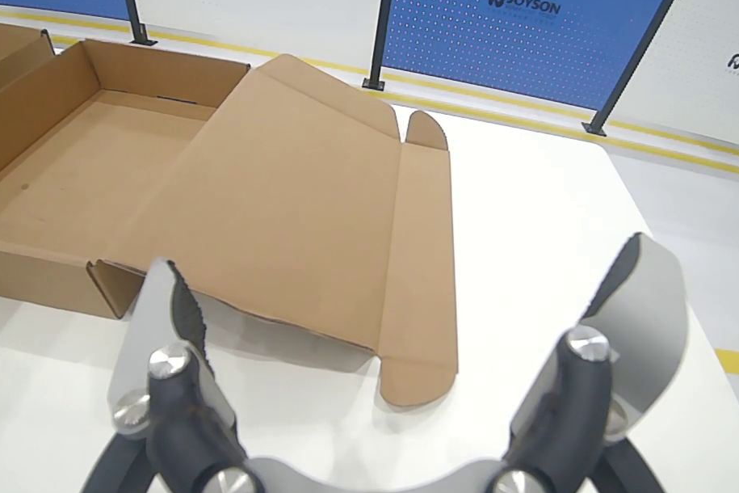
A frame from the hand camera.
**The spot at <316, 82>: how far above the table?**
0.052 metres

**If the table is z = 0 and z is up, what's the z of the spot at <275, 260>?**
0.039 metres

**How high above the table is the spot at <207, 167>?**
0.062 metres

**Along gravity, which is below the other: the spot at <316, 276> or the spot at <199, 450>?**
the spot at <316, 276>

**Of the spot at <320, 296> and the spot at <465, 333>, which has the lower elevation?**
the spot at <465, 333>

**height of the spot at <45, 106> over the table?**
0.028 metres

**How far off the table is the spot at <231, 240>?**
0.050 metres

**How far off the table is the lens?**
0.283 metres

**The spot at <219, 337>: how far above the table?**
0.000 metres

